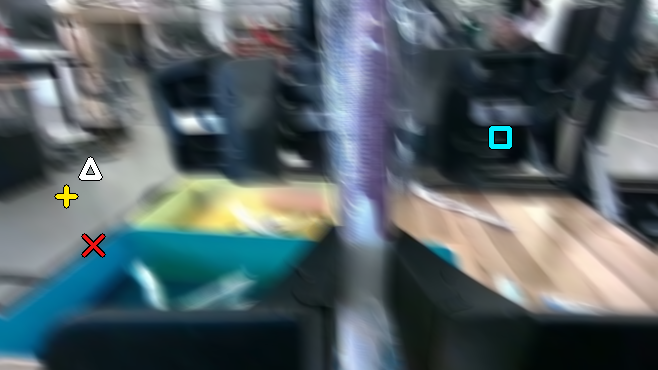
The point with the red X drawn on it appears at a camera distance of 2.04 metres.
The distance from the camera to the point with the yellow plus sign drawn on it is 2.70 metres.
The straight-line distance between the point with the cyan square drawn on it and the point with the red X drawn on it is 2.47 metres.
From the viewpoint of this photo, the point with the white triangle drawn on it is 3.30 metres away.
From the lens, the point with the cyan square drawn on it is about 0.16 metres away.
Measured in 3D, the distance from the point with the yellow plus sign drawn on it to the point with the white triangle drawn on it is 0.70 metres.
